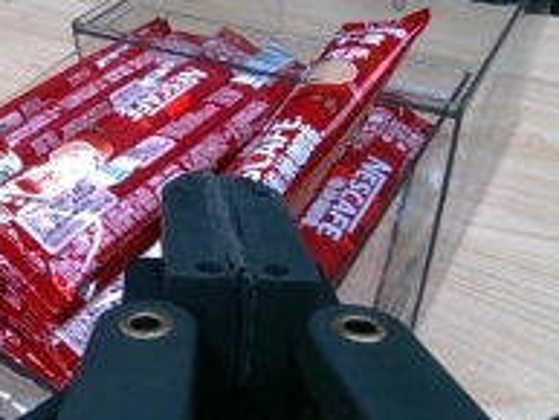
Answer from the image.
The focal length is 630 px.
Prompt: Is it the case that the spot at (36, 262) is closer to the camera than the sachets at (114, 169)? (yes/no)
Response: yes

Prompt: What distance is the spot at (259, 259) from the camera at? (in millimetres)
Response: 86mm

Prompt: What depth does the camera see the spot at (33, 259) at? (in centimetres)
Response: 14.8cm

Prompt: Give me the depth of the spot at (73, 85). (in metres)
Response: 0.231m

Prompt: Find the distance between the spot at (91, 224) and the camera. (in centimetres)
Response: 15.8cm

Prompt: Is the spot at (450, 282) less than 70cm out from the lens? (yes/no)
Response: yes

